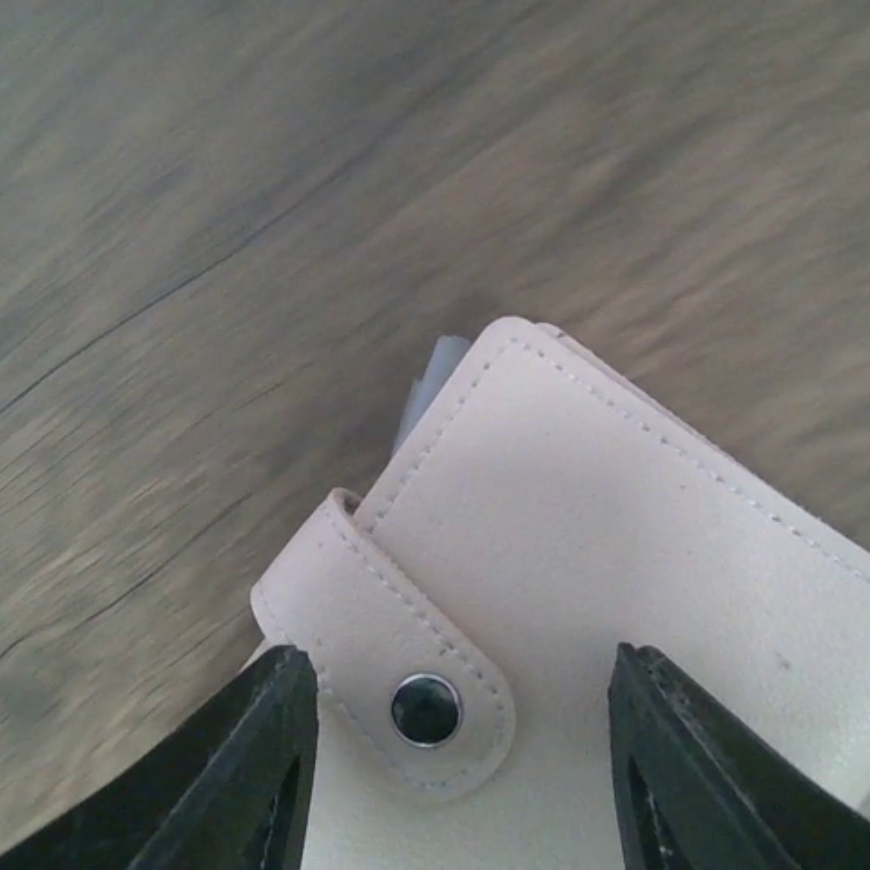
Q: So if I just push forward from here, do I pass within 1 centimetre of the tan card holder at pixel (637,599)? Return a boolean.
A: false
